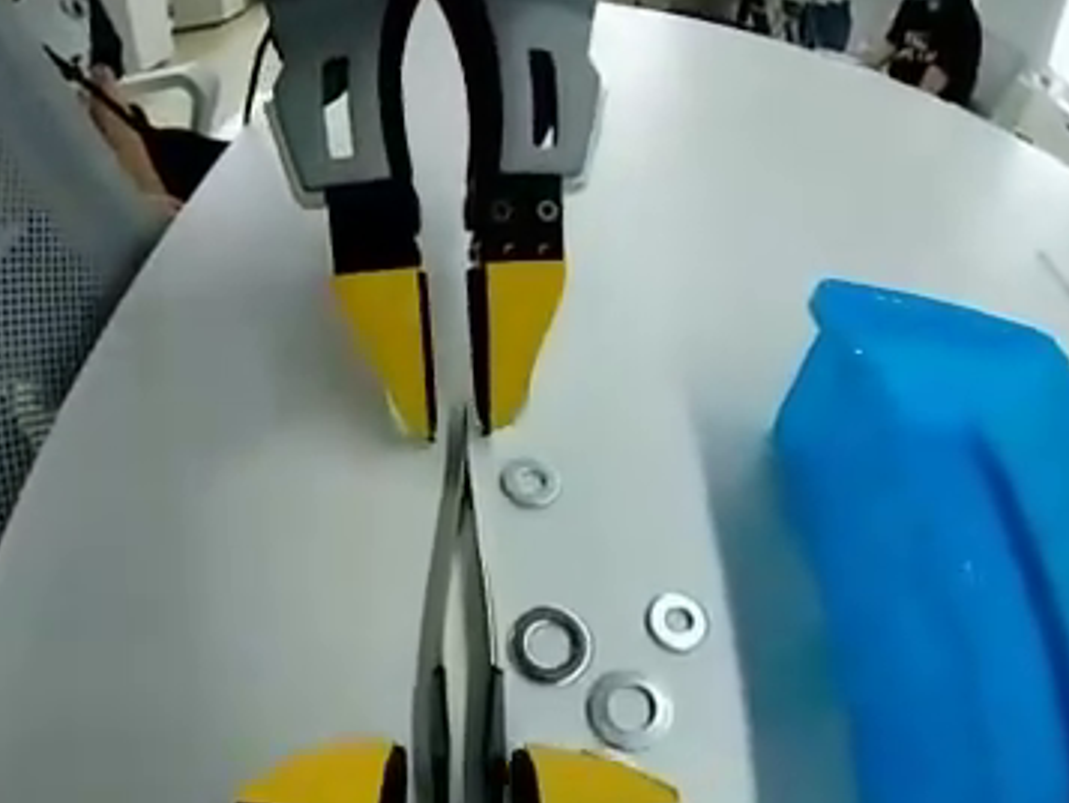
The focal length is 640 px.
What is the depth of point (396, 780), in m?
0.094
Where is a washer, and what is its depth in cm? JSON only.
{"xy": [552, 672], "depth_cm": 13.6}
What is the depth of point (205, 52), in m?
2.702
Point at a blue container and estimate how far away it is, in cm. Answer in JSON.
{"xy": [971, 501], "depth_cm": 16.8}
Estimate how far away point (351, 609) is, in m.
0.144
